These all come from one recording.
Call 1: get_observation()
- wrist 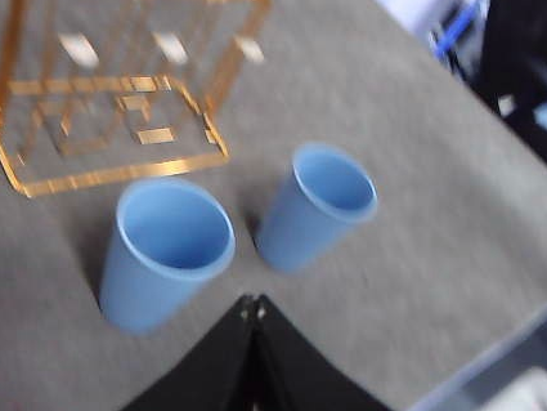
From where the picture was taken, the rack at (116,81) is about 62.7 centimetres away.
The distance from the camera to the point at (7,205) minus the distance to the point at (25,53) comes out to -11.5 centimetres.
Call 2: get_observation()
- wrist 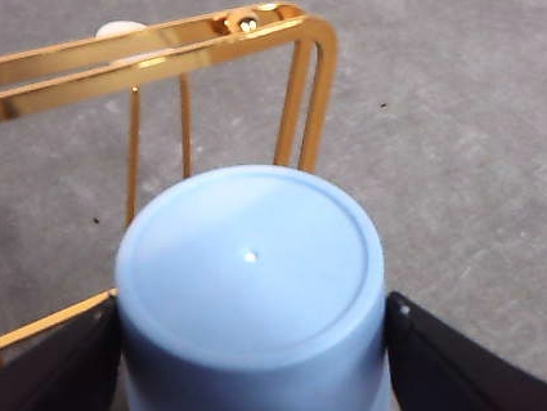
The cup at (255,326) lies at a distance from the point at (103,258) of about 22.6 centimetres.
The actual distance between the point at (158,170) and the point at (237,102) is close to 9.4 centimetres.
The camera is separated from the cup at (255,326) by 10.4 centimetres.
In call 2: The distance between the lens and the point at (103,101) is 41.5 centimetres.
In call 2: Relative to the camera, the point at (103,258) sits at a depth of 31.2 centimetres.
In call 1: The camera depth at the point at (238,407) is 10.6 centimetres.
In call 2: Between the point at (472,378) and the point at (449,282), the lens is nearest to the point at (472,378).
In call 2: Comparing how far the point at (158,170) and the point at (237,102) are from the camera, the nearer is the point at (158,170).
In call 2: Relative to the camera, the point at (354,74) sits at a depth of 47.1 centimetres.
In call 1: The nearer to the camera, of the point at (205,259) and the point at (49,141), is the point at (205,259).
